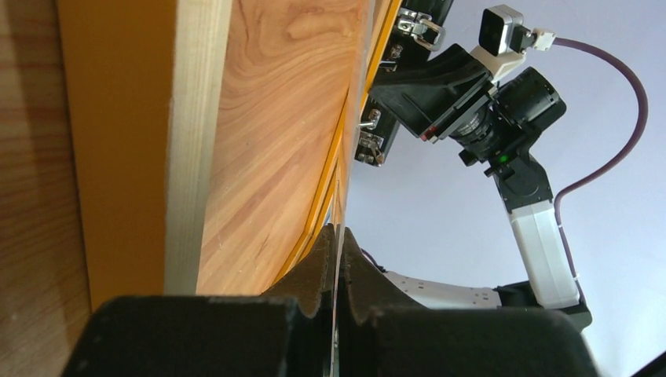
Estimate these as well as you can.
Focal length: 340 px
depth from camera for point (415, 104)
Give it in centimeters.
~36.9 cm
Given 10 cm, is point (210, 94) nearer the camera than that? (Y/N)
Y
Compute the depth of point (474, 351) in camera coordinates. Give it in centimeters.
~3.1 cm
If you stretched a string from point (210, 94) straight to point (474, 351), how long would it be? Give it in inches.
~2.2 in
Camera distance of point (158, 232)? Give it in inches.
~2.6 in
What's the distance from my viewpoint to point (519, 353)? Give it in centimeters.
~3.1 cm
